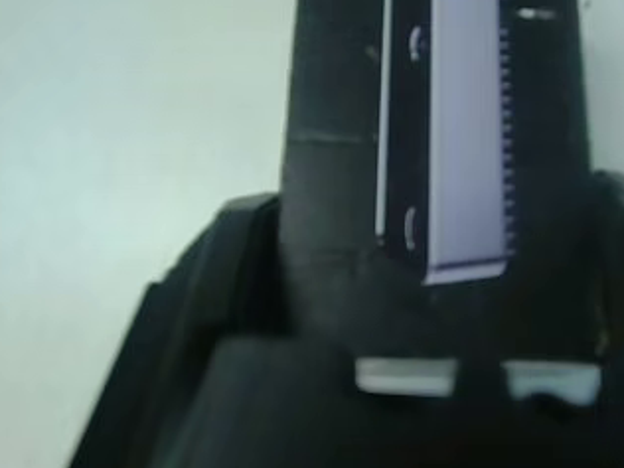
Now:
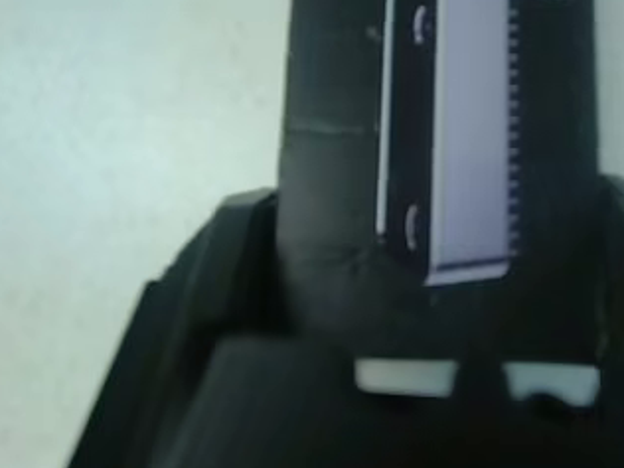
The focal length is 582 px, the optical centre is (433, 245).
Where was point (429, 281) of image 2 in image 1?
moved
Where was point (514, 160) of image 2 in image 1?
moved
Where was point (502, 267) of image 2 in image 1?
moved
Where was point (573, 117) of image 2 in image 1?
moved
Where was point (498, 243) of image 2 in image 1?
moved
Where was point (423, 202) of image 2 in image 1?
moved
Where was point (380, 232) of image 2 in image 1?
moved
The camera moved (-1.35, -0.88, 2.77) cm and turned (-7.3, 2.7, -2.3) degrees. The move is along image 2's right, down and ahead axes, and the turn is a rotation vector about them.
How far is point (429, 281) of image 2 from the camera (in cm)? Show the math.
In image 1: it moved, so can't triangulate
Estimated depth ≈ 9.3 cm
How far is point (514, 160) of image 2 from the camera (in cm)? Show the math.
In image 1: it moved, so can't triangulate
Estimated depth ≈ 9.8 cm
